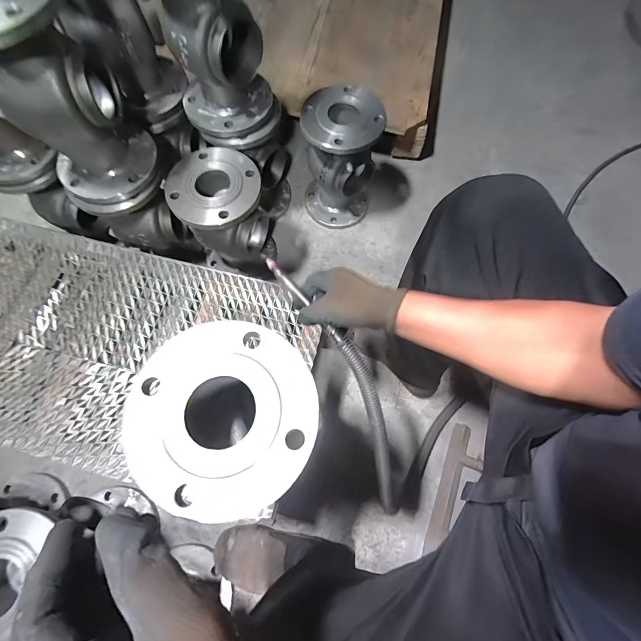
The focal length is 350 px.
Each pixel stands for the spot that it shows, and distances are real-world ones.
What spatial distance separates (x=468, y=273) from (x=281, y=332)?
346 mm

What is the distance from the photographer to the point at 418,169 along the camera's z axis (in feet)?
3.41

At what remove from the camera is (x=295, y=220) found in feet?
3.10

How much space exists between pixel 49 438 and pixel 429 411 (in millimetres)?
724

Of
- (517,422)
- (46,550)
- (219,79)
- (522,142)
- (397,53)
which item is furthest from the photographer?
(522,142)

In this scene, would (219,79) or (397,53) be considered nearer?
(219,79)

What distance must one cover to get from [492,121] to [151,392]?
129.5cm

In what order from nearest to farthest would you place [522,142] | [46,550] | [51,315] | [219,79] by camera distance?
1. [46,550]
2. [219,79]
3. [51,315]
4. [522,142]

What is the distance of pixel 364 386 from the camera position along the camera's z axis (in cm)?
46.2

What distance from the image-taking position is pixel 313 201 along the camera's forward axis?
959 mm

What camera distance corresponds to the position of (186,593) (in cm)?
18.0

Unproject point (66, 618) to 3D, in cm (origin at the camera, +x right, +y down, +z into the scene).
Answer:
(-12.7, 14.9, 17.4)

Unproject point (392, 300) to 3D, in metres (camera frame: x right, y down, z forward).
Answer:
(0.089, -0.024, 0.434)

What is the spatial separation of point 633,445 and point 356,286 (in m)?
0.30

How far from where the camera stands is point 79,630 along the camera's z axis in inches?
6.82

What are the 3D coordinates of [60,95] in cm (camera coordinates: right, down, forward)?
(-35.5, -30.7, 47.4)

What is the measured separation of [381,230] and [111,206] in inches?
24.70

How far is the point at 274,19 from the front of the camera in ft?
3.50

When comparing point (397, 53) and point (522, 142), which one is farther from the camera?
point (522, 142)

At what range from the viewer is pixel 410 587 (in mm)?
336

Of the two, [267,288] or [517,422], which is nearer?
[517,422]

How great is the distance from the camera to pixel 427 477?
29.30 inches

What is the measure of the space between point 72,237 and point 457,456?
0.91m
